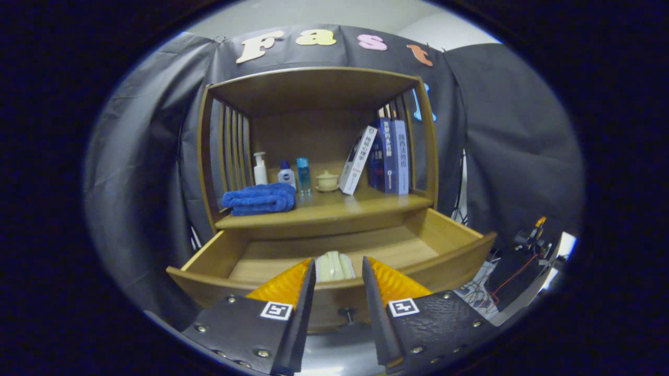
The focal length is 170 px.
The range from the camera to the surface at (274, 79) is 0.305 m.
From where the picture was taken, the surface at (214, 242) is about 0.269 m away.
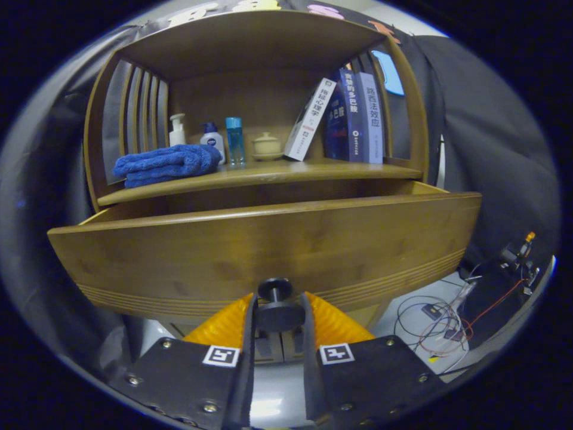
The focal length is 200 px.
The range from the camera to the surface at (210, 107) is 0.472 m.
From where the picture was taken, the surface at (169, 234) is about 0.122 m away.
